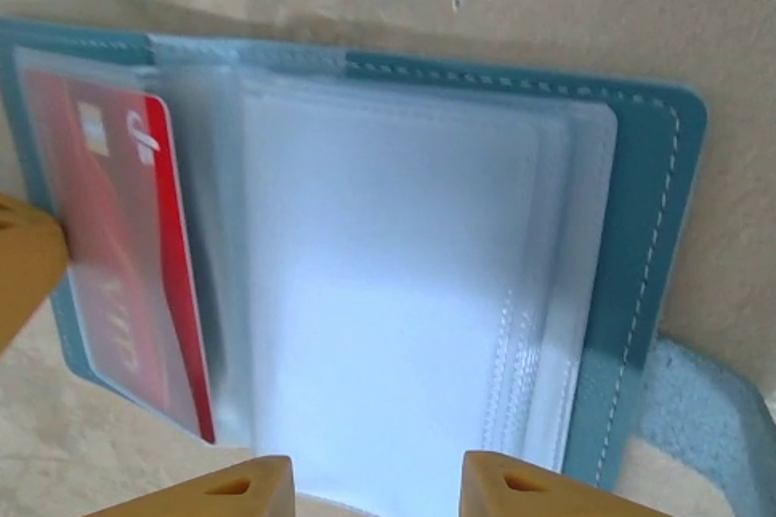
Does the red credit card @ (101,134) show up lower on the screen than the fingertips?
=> no
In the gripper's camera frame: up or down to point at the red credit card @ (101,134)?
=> up
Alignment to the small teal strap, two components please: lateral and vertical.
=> 52 millimeters to the right / 4 millimeters up
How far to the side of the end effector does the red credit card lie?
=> 60 millimeters to the left
